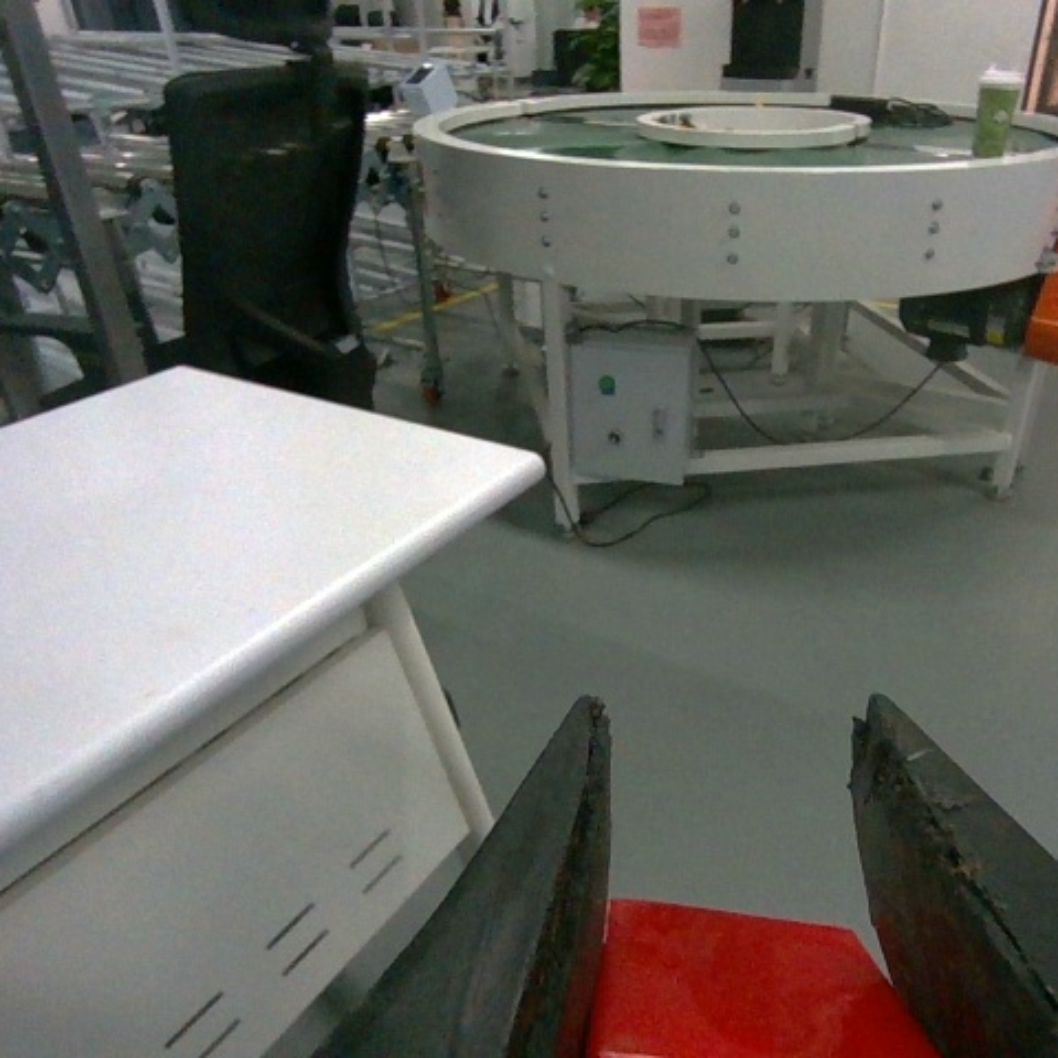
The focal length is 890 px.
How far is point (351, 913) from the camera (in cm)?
81.3
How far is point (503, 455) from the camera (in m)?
0.76
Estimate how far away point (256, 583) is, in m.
0.59
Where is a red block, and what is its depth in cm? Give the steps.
Pixel: (732, 992)
Endpoints: (598, 978), (887, 978)
Size in pixels = 887 - 598 = 289 px
True size ≈ 2.6 cm
Distance = focal length * true size / size in pixels = 890 * 2.6 / 289 = 8.0 cm
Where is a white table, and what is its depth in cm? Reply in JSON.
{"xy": [128, 552], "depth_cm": 63.3}
